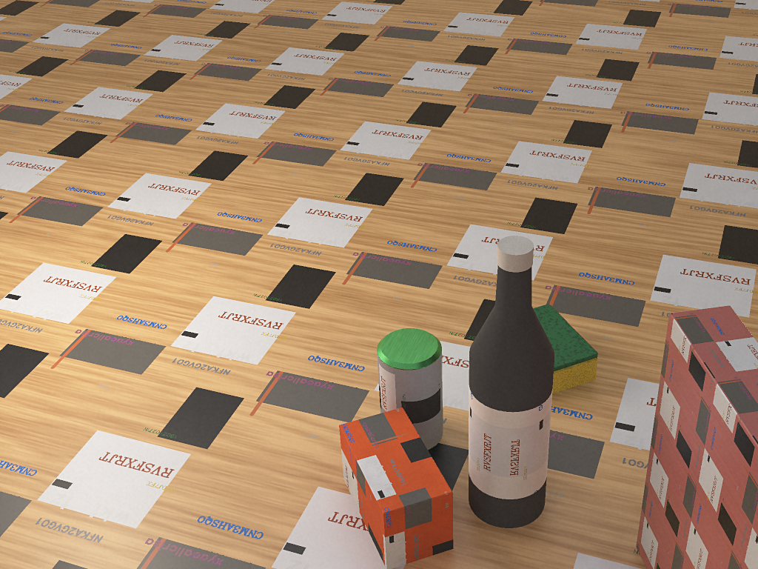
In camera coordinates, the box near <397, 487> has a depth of 94.3 cm.
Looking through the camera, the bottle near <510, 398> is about 90.4 cm away.
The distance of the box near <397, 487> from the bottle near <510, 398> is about 13.6 cm.
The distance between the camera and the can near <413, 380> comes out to 102.6 cm.
